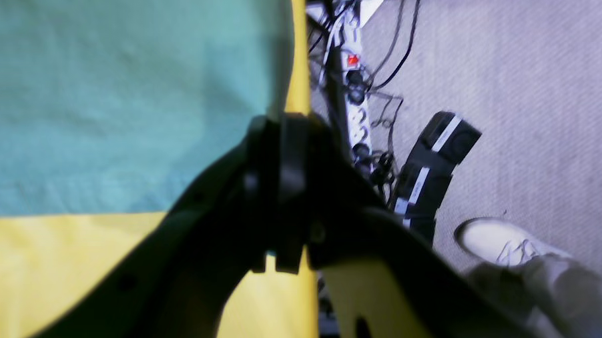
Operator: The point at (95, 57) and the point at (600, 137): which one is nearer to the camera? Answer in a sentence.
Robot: For the point at (95, 57) versus the point at (600, 137), closer to the camera is the point at (95, 57).
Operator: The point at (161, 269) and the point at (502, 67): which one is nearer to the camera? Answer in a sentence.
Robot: For the point at (161, 269) versus the point at (502, 67), closer to the camera is the point at (161, 269).
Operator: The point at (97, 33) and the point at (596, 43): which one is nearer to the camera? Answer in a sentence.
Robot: For the point at (97, 33) versus the point at (596, 43), closer to the camera is the point at (97, 33).
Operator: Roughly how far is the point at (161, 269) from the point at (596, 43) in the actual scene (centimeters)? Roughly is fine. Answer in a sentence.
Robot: Between the point at (161, 269) and the point at (596, 43), the distance is 118 cm.
